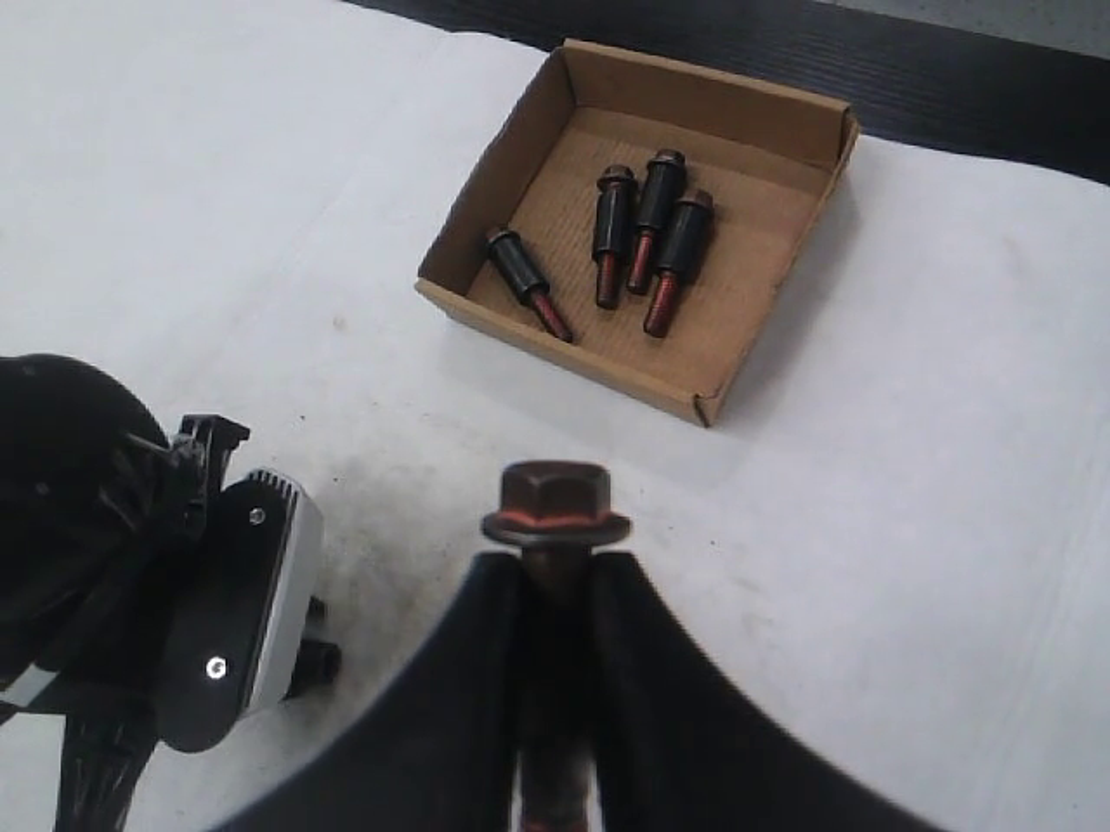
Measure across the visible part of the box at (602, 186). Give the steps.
Real span ≈ 16.2 cm
Endpoints: (498, 133), (785, 280)
Apparent span = √((785 − 498)² + (280 − 133)²) = 322 px
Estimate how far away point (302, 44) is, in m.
0.56
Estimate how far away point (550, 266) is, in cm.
43.6
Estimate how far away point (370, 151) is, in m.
0.50
